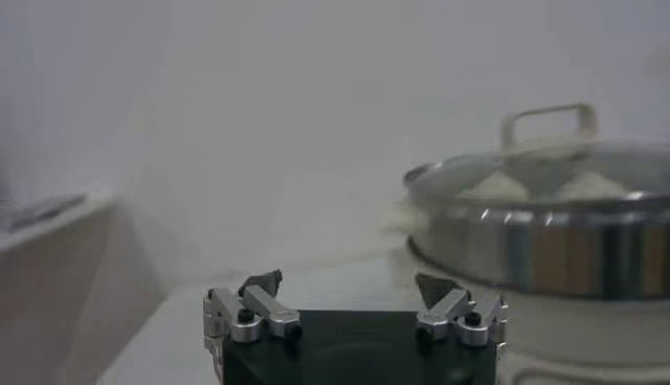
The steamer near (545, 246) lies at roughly 24.8 centimeters from the camera.
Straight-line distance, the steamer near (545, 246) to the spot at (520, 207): 3.3 centimeters.
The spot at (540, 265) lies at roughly 25.2 centimeters from the camera.
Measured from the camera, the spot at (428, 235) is 32.7 centimeters away.
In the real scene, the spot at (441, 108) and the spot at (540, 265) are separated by 47.3 centimeters, point to point.
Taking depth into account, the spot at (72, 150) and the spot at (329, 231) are 52.2 centimeters apart.
